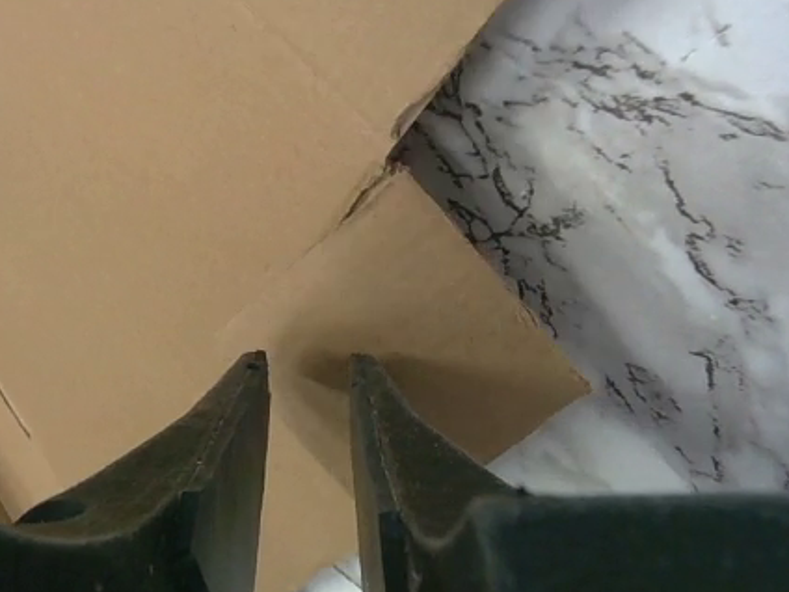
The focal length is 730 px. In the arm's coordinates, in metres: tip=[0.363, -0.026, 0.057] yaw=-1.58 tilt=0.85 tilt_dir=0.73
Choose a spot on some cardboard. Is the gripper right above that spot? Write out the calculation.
Cardboard: at (118, 64)
Going straight down, the gripper lands at: (358, 345)
Gap right in the picture ≈ -0.077 m
Gap up in the picture ≈ 0.061 m
Picture right, in the arm's axes = (cos(yaw), sin(yaw)) = (cos(-1.58), sin(-1.58)) = (-0.009, -1.000)
Picture up, in the arm's axes = (-sin(yaw), cos(yaw)) = (1.000, -0.009)
Move = gap right * picture right + gap up * picture up = -0.077 * (-0.009, -1.000) + 0.061 * (1.000, -0.009) = (0.062, 0.076) m
Goal = tip + move = (0.363, -0.026) + (0.062, 0.076) = (0.425, 0.050) m
Distance to move = sqrt(0.062^2 + 0.076^2) = 0.098 m
Lined up (within 0.02 m)? 0.098 >= 0.02, so no
